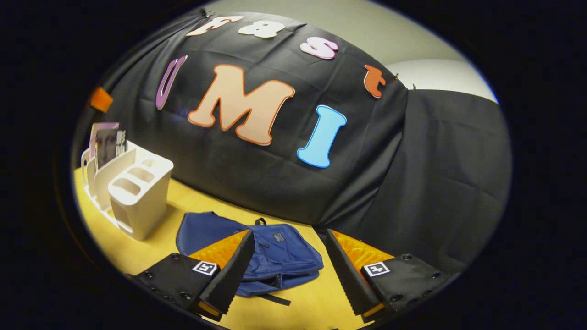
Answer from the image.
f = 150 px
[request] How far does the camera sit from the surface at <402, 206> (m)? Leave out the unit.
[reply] 0.69
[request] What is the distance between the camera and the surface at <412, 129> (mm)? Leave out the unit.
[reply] 738
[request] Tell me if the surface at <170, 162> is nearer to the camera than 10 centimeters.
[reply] no
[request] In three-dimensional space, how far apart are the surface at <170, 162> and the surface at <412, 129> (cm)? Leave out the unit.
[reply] 128
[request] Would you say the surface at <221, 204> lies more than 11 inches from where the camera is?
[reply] yes
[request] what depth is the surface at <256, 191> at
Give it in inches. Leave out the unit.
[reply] 26
